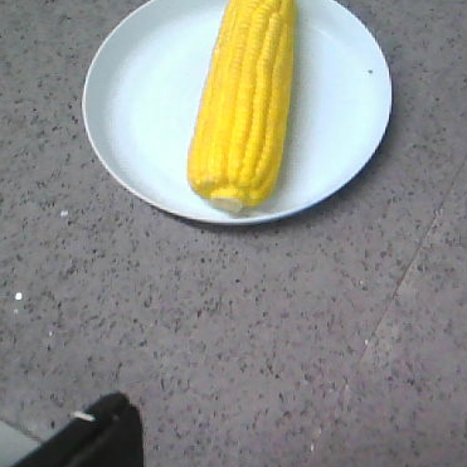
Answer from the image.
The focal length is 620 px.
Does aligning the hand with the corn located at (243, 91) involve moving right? no
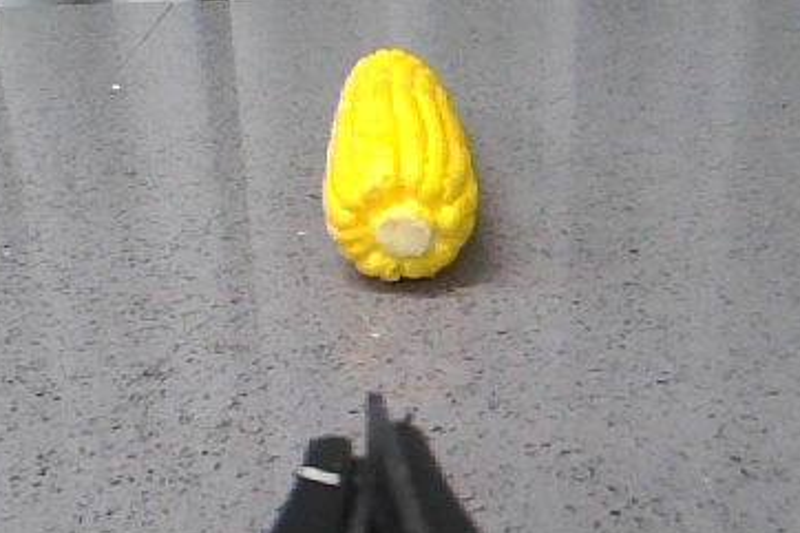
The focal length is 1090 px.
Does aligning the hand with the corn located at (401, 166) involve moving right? yes
